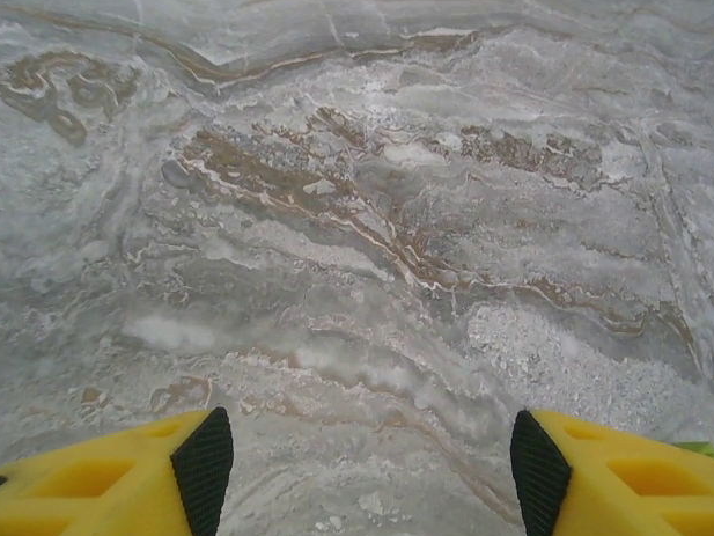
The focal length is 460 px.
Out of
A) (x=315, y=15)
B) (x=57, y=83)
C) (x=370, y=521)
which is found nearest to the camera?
(x=370, y=521)

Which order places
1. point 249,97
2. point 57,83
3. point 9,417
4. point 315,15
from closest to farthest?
point 9,417, point 57,83, point 249,97, point 315,15

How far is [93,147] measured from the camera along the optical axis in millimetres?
194

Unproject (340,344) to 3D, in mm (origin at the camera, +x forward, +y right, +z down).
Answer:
(200, -7, 33)

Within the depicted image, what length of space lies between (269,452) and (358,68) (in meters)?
0.21

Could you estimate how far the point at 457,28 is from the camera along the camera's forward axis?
1.035 feet

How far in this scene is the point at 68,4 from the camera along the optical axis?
21.5 cm

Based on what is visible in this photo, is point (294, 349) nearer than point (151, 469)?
No

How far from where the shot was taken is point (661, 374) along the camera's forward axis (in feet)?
0.85

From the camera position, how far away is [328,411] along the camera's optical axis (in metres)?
0.19

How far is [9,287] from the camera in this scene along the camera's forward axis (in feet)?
0.54

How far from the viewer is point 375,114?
0.26 m

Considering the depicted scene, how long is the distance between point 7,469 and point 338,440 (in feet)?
0.43

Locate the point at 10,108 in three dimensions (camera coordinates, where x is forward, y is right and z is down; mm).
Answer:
(188, -143, -66)

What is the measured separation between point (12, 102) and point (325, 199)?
13.8cm

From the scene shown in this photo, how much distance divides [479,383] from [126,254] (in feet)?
0.55

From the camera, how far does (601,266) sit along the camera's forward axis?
10.87 inches

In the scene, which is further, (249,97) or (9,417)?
(249,97)

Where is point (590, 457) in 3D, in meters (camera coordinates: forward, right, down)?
(0.067, 0.035, 0.029)

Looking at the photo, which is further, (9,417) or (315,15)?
(315,15)

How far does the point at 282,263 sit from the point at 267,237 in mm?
14

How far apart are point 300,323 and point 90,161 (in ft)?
0.37

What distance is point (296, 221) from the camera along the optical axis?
0.704ft
